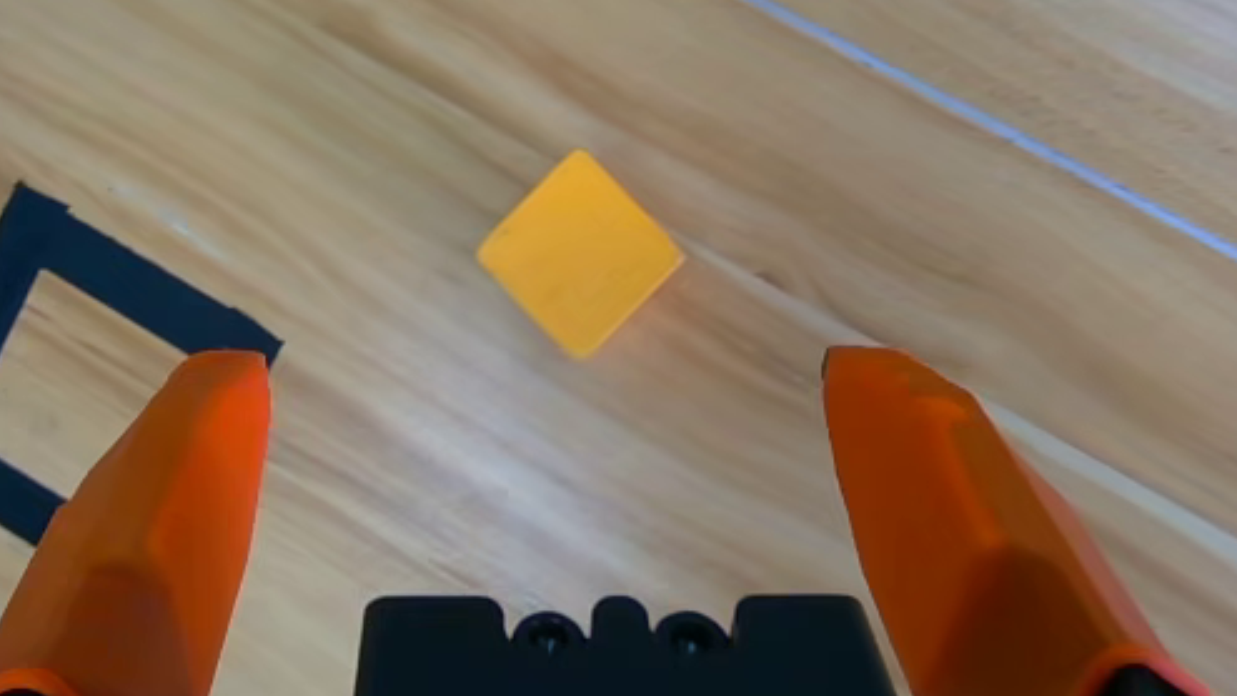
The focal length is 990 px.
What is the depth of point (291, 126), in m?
0.298
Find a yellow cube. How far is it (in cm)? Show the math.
Pixel: (579, 251)
Edge pixels: (523, 310), (633, 200)
Span in pixels = √((633 - 523)² + (310 - 200)²) = 156 px
Real span ≈ 3.9 cm
Depth = focal length · real span / span in pixels = 990 · 3.9 / 156 = 24.8 cm
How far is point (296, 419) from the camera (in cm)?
30.2
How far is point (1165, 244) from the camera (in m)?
0.261
